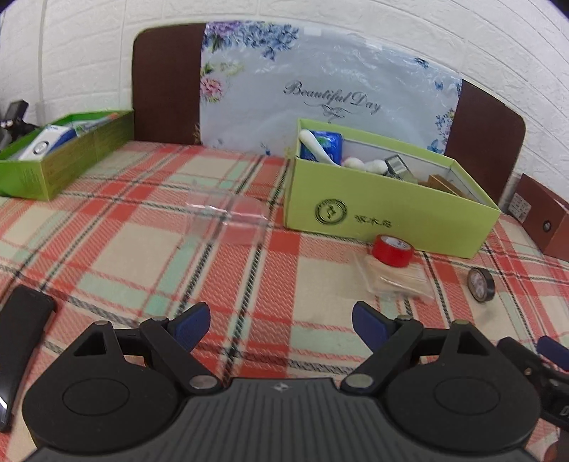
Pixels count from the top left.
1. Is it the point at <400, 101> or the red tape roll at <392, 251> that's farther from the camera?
the point at <400, 101>
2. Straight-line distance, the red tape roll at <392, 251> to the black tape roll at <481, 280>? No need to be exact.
126 millimetres
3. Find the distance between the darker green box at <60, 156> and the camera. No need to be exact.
278 millimetres
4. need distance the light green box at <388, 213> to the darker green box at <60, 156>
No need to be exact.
456 millimetres
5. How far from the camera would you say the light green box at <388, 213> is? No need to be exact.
271 millimetres
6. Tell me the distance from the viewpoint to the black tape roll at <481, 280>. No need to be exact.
243 millimetres
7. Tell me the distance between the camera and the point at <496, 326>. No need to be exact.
218 millimetres
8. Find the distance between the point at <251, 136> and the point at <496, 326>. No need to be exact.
490 millimetres
